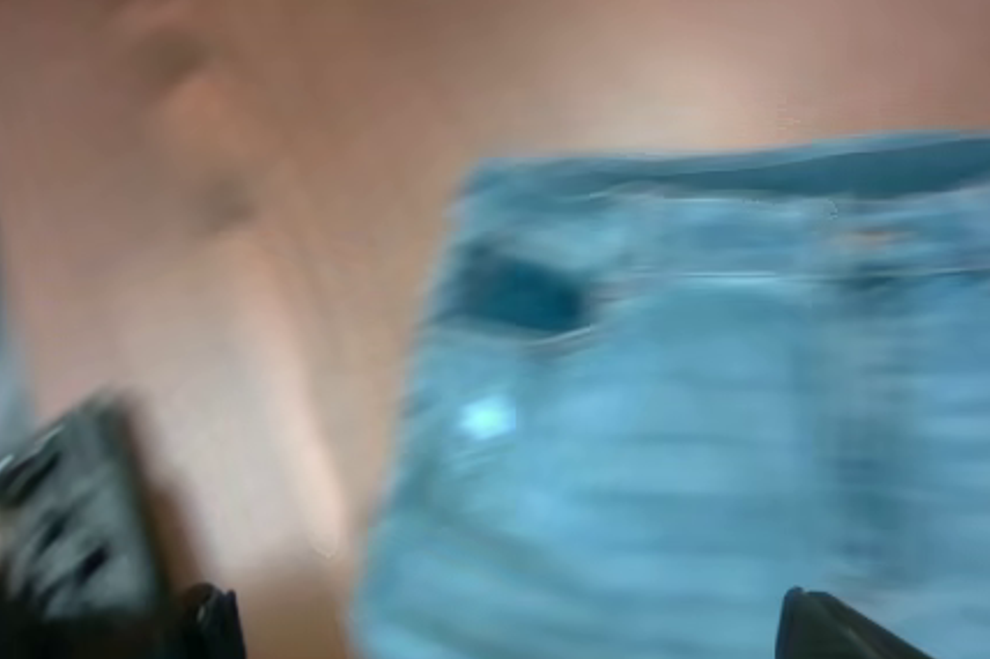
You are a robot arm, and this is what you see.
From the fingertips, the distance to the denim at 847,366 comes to 286 mm.
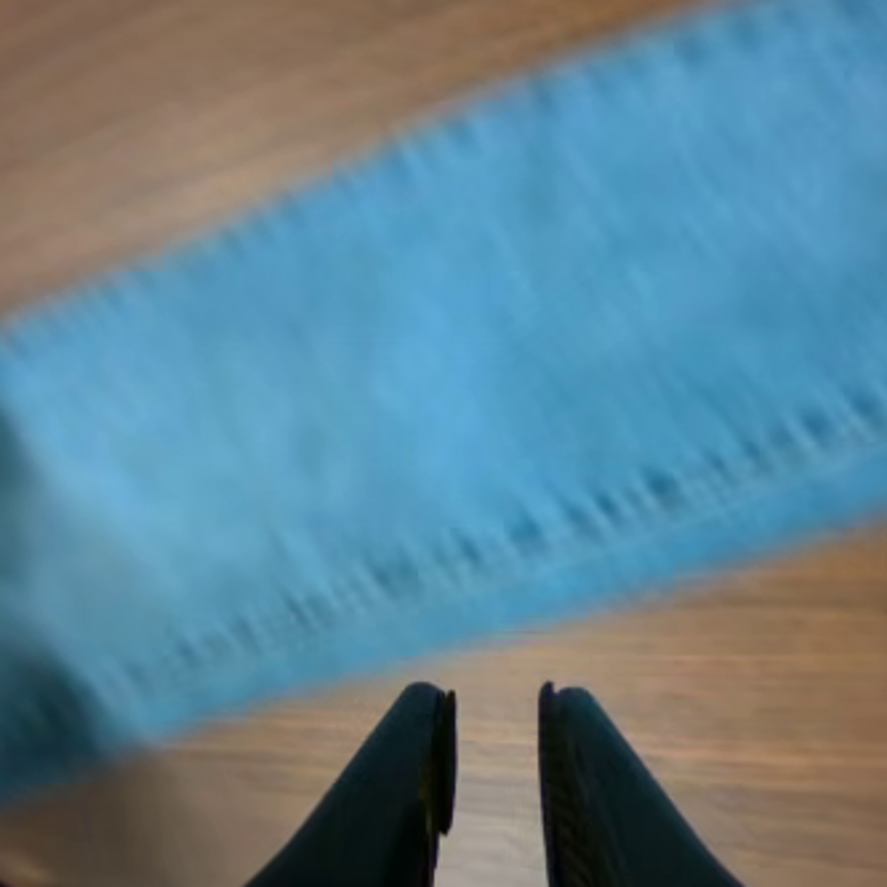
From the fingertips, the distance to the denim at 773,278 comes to 176 mm.
